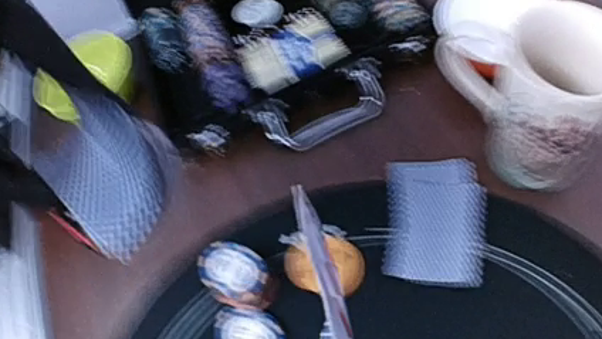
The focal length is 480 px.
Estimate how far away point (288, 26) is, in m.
0.482
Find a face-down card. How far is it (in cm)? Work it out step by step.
Pixel: (436, 220)
Edge pixels: (390, 220), (485, 224)
Apparent size = √((485 − 390)² + (224 − 220)²) = 95 px
Physical size ≈ 7.8 cm
Depth = focal length × physical size ÷ apparent size = 480 × 7.8 ÷ 95 = 39.4 cm
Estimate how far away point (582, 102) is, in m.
0.275
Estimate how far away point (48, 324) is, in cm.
36.0
